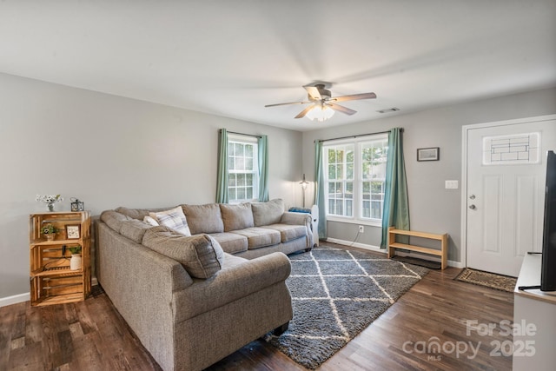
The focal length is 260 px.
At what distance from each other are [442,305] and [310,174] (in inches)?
143

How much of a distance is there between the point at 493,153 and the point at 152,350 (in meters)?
4.45

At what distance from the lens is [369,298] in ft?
9.16

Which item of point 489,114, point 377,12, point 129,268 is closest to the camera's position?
point 377,12

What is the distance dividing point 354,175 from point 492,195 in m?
2.13

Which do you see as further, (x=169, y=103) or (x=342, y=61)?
(x=169, y=103)

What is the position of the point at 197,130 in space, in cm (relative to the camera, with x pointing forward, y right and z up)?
(419, -130, 88)

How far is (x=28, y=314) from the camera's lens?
2.51 metres

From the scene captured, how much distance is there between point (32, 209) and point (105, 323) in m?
1.56

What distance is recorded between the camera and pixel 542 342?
4.24ft

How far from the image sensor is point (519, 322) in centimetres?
137

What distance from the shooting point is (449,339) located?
2.09 meters

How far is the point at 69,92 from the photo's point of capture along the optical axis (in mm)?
3029

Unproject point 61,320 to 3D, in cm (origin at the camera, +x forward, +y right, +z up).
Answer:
(240, -201, -125)

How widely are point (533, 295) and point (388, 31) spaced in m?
1.87

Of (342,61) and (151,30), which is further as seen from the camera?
(342,61)

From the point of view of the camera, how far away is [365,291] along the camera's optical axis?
2961mm

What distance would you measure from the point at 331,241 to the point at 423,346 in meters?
3.36

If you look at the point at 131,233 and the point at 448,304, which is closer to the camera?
the point at 131,233

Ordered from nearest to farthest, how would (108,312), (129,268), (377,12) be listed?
(377,12)
(129,268)
(108,312)

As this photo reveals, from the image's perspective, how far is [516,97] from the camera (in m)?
3.34

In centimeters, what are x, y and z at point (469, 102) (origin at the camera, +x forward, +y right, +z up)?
(367, 271, 117)

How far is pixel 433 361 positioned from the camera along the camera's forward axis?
1.84 meters
